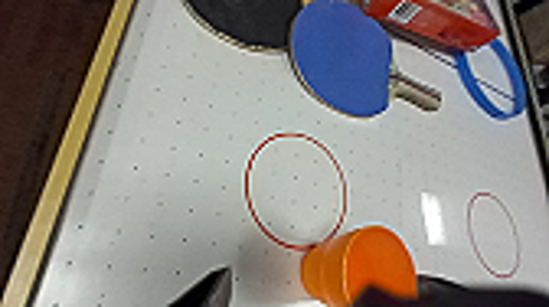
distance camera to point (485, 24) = 0.487 metres.
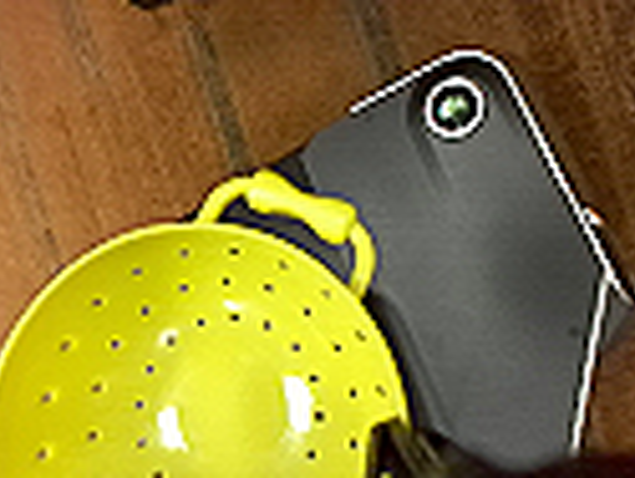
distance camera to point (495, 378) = 0.424 metres.
